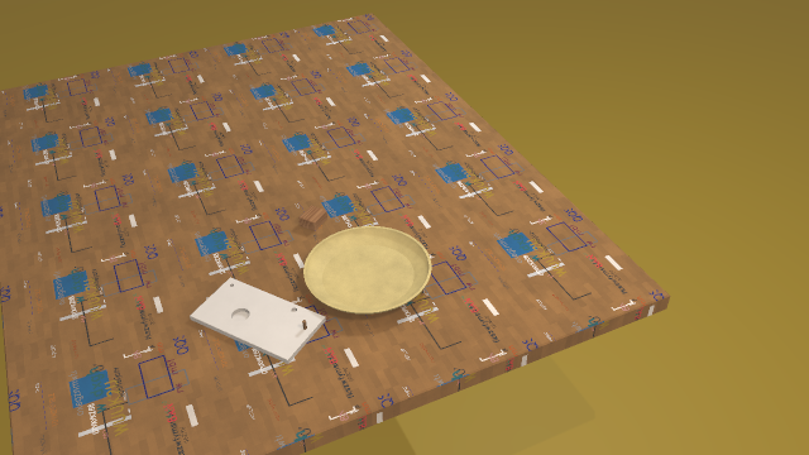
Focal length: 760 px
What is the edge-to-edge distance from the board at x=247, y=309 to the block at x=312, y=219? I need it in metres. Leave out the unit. 0.150
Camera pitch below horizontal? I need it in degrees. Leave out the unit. 40
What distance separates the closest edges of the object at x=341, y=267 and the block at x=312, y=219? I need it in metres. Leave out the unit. 0.046
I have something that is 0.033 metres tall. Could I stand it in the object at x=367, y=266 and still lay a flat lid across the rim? No
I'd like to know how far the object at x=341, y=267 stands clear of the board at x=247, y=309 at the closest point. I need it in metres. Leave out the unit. 0.015
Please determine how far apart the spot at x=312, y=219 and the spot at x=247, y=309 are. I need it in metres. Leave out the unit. 0.198
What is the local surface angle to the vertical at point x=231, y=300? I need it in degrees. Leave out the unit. 90
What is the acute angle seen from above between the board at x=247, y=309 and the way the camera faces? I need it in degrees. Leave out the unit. 60
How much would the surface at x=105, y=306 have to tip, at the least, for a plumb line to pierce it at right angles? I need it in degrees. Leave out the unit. 0
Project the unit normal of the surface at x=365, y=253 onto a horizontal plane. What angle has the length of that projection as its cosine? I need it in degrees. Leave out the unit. 90
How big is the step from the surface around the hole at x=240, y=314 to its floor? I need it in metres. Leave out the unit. 0.007
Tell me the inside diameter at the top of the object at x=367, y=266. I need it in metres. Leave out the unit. 0.177
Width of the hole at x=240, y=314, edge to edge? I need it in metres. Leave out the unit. 0.026
